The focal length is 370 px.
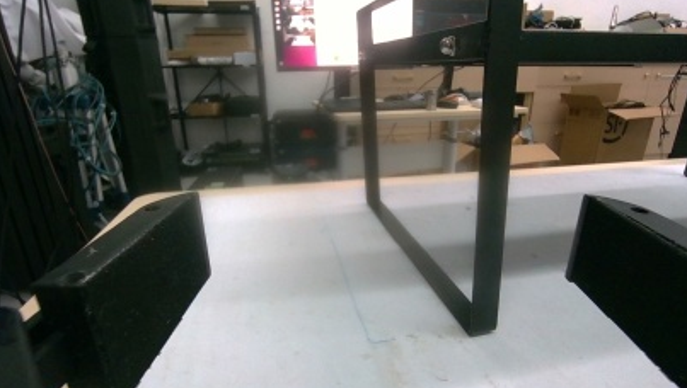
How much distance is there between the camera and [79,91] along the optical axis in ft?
5.87

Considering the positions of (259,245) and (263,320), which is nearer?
(263,320)

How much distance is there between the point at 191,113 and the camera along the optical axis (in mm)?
2827

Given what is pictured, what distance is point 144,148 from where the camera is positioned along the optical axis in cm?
211.9

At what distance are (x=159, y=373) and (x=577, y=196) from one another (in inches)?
16.28

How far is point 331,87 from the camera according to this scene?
2.98 meters

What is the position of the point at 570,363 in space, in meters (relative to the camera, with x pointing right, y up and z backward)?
(0.111, -0.083, -0.178)

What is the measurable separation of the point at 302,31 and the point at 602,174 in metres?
1.36

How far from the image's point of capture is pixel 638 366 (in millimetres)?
175

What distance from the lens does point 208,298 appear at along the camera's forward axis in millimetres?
234

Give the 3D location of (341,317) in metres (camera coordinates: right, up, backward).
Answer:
(-0.001, -0.072, -0.214)

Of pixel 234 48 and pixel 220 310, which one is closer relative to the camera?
pixel 220 310

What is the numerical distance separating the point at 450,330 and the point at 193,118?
3.03m

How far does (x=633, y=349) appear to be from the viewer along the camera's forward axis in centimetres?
18.5

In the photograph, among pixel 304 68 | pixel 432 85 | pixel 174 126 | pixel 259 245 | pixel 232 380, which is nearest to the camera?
pixel 232 380

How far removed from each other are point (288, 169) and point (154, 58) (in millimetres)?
982

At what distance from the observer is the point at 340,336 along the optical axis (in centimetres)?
20.1

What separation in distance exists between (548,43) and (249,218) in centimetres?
27.3

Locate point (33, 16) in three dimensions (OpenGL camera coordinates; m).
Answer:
(-1.662, 0.955, -1.997)

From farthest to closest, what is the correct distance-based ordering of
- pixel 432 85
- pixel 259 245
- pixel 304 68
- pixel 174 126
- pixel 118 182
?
pixel 174 126 > pixel 118 182 > pixel 304 68 > pixel 259 245 > pixel 432 85

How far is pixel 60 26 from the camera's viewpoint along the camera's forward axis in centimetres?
197.0

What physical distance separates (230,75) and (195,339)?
3.09 meters

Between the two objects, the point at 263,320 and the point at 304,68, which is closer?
the point at 263,320
